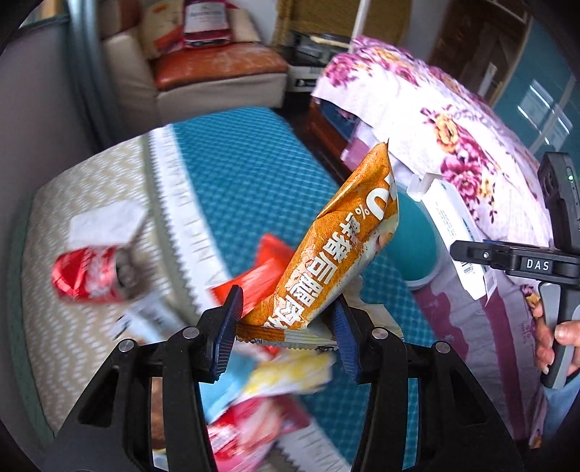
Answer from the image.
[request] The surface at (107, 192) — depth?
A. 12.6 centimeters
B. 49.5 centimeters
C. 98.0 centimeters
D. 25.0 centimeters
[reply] D
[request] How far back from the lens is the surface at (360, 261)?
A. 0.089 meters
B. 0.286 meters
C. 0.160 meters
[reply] A
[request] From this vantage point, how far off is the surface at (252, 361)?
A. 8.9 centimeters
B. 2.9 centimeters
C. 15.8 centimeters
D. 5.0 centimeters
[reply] C
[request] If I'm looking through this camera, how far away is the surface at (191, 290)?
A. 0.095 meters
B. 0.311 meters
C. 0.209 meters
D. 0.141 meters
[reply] C
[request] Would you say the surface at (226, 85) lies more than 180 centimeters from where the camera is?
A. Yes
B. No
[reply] B
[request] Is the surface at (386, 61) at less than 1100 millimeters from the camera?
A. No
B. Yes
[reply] B
